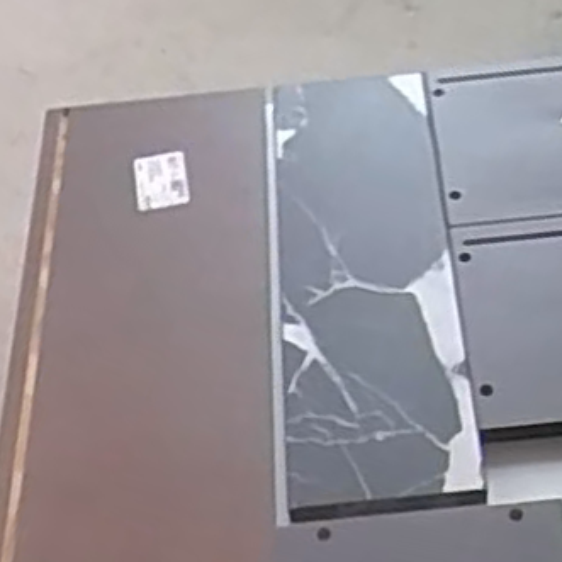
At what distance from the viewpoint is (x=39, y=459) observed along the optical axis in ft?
2.525

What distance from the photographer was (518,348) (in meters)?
0.783

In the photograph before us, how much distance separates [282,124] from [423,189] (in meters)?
0.146

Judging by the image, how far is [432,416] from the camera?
29.41 inches

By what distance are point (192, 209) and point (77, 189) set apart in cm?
11.2

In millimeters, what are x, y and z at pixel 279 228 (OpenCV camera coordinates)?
(-1, -41, 883)

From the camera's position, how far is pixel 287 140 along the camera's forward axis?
0.944 metres

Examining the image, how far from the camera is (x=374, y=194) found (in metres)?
0.893

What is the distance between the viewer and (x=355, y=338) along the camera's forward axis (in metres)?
0.805

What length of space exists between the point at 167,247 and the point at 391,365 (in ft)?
0.727

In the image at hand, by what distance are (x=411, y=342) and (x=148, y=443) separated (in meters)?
0.199

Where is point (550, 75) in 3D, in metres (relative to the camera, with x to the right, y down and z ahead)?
(0.234, -0.177, 0.969)

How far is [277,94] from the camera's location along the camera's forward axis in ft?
3.236

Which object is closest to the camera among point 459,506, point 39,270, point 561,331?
point 459,506

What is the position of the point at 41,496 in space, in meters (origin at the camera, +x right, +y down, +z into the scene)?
(-0.160, 0.145, 0.752)

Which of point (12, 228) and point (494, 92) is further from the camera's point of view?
point (12, 228)

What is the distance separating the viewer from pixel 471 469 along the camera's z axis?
722 mm

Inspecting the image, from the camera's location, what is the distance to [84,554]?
2.364ft

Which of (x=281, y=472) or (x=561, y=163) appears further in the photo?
(x=561, y=163)

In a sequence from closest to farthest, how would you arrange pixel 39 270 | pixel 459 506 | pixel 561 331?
pixel 459 506
pixel 561 331
pixel 39 270

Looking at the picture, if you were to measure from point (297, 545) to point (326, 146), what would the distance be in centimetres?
36.9

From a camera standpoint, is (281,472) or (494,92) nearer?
(281,472)

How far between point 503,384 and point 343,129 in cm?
29.1
